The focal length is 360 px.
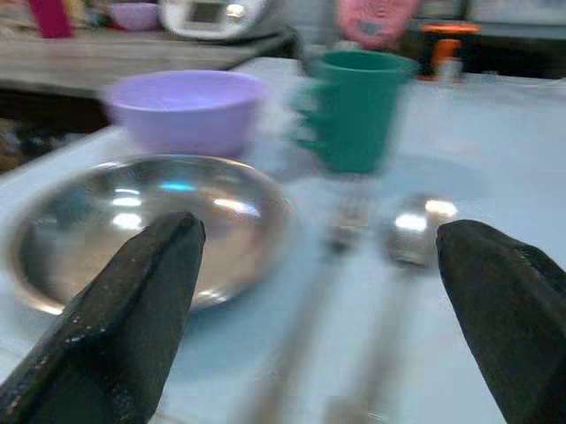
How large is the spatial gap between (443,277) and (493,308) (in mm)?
24

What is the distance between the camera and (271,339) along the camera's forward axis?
176 millimetres

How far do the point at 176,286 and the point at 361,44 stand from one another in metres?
0.678

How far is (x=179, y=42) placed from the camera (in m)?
0.834

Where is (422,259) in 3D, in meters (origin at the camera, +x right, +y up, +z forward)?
(0.083, -0.030, 0.215)

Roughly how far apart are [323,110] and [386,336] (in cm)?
17.0

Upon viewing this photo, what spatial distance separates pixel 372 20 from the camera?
2.072ft

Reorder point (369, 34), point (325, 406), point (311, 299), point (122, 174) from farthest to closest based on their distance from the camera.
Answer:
point (369, 34) > point (122, 174) > point (311, 299) > point (325, 406)

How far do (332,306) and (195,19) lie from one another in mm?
835

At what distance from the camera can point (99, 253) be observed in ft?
0.714

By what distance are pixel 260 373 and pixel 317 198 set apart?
0.149 meters

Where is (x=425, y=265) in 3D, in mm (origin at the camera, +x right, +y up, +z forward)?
(86, -34, 215)

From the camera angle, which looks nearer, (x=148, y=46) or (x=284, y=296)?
(x=284, y=296)

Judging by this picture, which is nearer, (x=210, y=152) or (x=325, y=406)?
(x=325, y=406)

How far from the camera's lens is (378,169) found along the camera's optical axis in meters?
0.310

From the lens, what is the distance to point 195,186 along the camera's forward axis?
0.270 m

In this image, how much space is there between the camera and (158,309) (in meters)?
0.070

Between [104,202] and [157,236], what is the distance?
0.630 feet

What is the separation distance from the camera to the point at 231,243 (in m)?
0.226

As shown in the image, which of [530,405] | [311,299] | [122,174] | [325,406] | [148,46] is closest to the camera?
[530,405]

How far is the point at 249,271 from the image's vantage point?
0.188 meters

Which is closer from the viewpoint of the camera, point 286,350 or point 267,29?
point 286,350

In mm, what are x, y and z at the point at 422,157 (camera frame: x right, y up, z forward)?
(138, 51, 355)
